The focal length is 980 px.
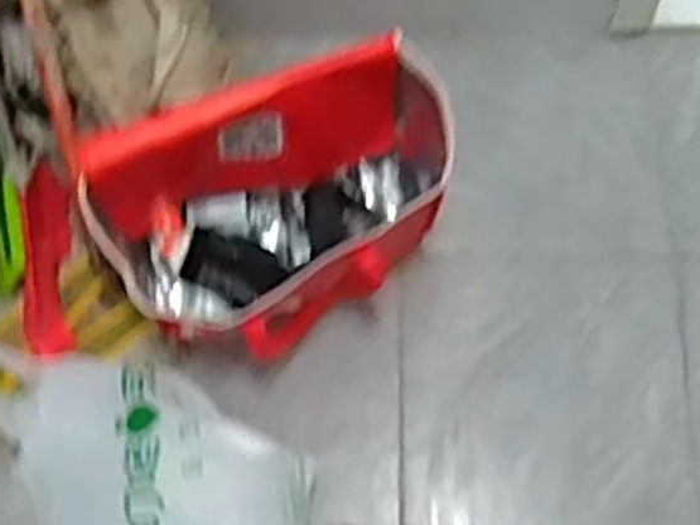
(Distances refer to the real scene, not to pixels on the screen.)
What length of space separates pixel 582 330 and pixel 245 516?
0.551 m

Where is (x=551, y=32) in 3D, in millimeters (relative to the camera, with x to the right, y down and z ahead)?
(319, -363, 1561)

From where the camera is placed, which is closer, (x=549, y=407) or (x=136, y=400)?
(x=136, y=400)

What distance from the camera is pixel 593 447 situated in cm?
137.2

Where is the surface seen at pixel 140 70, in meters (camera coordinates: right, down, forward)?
(-0.294, -0.270, 1.375)

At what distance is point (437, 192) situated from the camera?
1.308 m

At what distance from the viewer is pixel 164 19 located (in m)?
1.341

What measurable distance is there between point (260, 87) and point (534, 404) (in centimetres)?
57.8

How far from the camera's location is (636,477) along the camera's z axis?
135.2cm

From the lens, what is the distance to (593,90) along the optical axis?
1.552 metres

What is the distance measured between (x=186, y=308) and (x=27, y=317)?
0.219m

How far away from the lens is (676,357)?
1409 mm

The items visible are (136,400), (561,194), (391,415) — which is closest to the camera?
(136,400)

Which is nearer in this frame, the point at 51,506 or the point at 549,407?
the point at 51,506

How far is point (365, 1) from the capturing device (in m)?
1.659

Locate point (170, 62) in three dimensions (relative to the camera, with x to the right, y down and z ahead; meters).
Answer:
(-0.252, -0.282, 1.381)

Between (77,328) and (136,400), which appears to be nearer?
(136,400)

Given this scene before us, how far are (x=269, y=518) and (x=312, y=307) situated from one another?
0.293m

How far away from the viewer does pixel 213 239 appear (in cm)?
142.2

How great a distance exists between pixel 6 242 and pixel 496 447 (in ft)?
2.502

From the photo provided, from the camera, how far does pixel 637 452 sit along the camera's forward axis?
136.5cm

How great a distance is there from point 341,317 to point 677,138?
1.946ft

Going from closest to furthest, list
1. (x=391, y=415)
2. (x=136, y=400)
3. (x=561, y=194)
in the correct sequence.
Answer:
(x=136, y=400) → (x=391, y=415) → (x=561, y=194)
